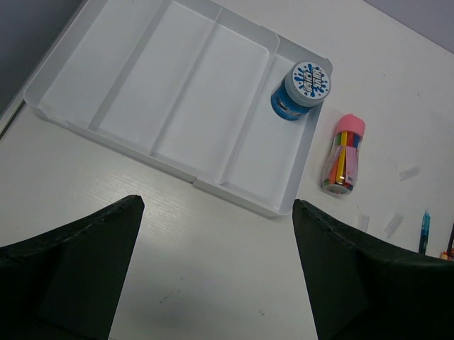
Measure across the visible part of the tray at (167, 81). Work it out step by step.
Real size ≈ 37.1 cm
Edges: (66, 32), (310, 142)
Size in the image = √((310 - 66)² + (142 - 32)²) = 268 px
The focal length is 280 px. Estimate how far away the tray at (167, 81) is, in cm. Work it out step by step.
Depth = focal length · real size / size in the image = 280 · 37.1 / 268 = 38.8 cm
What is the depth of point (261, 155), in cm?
42.0
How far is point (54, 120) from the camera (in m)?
0.35
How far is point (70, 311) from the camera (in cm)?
8.4
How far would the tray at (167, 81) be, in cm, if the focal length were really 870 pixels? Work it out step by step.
Depth = focal length · real size / size in the image = 870 · 37.1 / 268 = 120.4 cm
